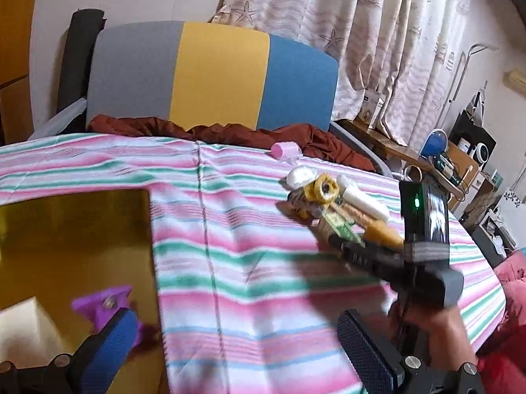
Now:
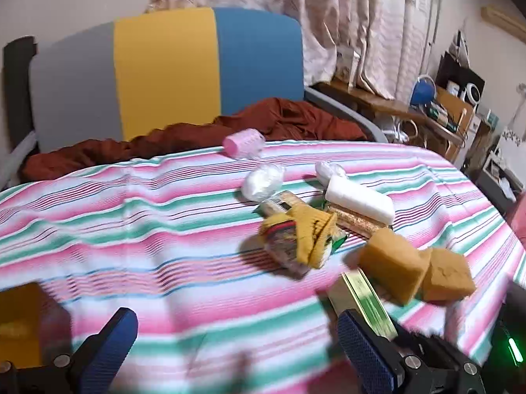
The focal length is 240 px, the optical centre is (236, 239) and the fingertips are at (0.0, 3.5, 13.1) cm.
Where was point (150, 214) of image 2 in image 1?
[221, 178]
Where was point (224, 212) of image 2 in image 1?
[272, 190]
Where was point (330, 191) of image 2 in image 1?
[346, 193]
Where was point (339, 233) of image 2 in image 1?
[349, 219]
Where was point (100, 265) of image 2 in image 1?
[182, 199]
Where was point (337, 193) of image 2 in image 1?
[351, 194]
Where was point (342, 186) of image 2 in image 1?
[355, 192]
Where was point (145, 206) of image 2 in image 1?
[217, 172]
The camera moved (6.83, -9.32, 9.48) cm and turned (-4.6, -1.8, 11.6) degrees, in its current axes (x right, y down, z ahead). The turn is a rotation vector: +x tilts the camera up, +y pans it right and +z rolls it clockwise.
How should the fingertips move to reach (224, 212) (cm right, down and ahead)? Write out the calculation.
Match in image 1: (272, 190)
Lens distortion: small
With the camera's turn undone = (272, 190) rotated by (4.6, 1.8, -11.6) degrees = (268, 162)
Shift in y = 162 − 212 = -50 px
Pixels from centre = 162 − 239 = -77 px
Depth = (focal length × move down − pixels from centre × move ahead) ÷ shift = (240 × (-9.32) − (-77) × 9.48) ÷ (-50) = (-2236.8 − (-729.96)) ÷ (-50) = -1506.84 ÷ (-50) = 30.1 cm
Right of the camera = (x − centre x) × depth ÷ focal length = (224 − 236) × 30.1 ÷ 240 = -1.5 cm
Down from the camera = (y − centre y) × depth ÷ focal length = (212 − 239) × 30.1 ÷ 240 = -3.4 cm
Offset = (right, down, depth) − fingertips = (-1.5, -3.4, 30.1) − (0.0, 3.5, 13.1) = (-1.5, -6.9, 17.0) cm
Is that point where the fingertips would close? no
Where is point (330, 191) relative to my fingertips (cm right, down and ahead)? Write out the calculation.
Match in image 1: (346, 193)
Lens distortion: too large to triangulate
Estimated depth ≈ 28.0 cm
Right of the camera ≈ 11.7 cm
Down from the camera ≈ -5.9 cm
Offset = (right, down, depth) − fingertips = (11.7, -5.9, 28.0) − (0.0, 3.5, 13.1) = (11.7, -9.4, 14.9) cm
Is that point where the fingertips would close? no
